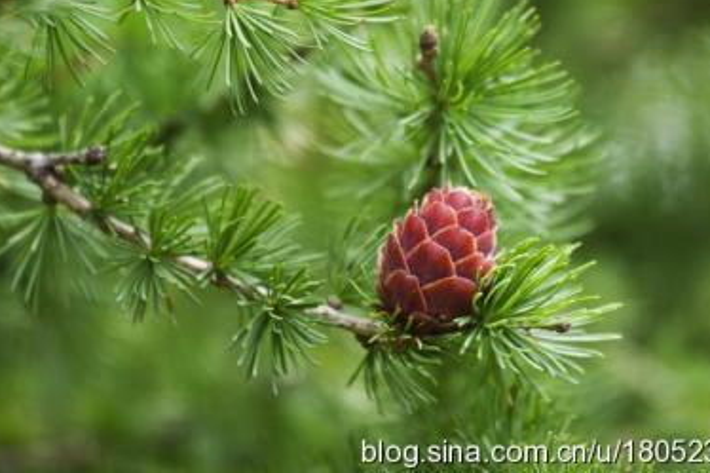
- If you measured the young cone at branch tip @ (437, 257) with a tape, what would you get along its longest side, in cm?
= 2.3
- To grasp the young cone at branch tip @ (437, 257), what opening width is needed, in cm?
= 1.6
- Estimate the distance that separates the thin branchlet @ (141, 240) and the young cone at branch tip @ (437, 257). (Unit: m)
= 0.049
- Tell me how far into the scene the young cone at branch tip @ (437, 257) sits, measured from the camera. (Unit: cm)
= 26.5
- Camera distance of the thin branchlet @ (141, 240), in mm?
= 276
